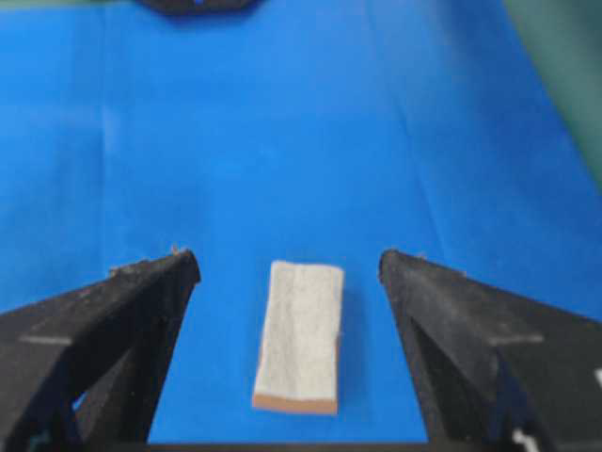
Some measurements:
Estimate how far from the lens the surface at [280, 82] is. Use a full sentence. Looking through the camera, the surface at [280, 82] is about 63.1 cm away.
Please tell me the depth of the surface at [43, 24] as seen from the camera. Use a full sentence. Relative to the camera, the surface at [43, 24] sits at a depth of 68.0 cm.
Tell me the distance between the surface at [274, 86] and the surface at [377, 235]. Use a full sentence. The Euclidean distance from the surface at [274, 86] to the surface at [377, 235] measures 20.9 cm.
